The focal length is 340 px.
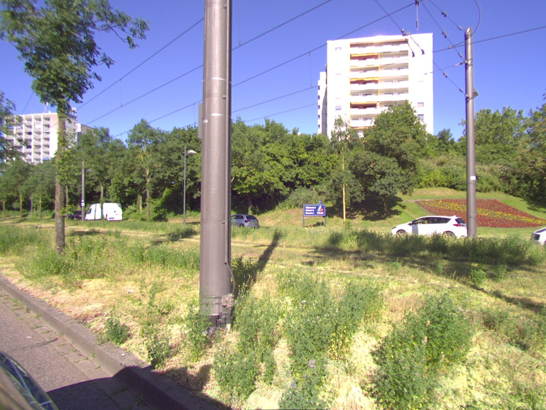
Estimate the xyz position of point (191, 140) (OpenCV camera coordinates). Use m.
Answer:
(-10.71, -8.18, 45.26)

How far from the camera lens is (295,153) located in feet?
134

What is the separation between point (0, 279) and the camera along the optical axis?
725cm

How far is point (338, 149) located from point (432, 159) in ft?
99.1

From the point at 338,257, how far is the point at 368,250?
191 cm

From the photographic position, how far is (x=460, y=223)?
17.2 m

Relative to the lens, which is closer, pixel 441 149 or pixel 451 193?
pixel 451 193

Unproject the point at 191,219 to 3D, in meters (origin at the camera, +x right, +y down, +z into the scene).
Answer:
(-11.01, 1.88, 46.84)

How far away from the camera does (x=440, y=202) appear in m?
34.1

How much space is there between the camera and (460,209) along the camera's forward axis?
31.6 meters

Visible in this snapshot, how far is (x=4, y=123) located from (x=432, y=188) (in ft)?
125

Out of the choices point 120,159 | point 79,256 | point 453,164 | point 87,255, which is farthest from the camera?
point 453,164

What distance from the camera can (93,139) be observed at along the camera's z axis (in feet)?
119

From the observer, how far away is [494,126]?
2208 inches

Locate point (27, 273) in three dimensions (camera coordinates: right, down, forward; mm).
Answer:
(-4706, 1279, 6764)

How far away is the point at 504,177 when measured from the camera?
37961 mm

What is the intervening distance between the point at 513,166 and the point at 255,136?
38.3 m

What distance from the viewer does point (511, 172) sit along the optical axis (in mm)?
37518

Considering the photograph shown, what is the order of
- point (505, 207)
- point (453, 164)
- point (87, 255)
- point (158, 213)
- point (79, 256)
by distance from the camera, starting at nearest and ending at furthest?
1. point (79, 256)
2. point (87, 255)
3. point (505, 207)
4. point (453, 164)
5. point (158, 213)

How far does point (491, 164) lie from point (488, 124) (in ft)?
61.1

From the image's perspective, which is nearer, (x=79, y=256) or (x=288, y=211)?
(x=79, y=256)

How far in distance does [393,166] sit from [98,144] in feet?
94.3

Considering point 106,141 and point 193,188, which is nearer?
point 106,141
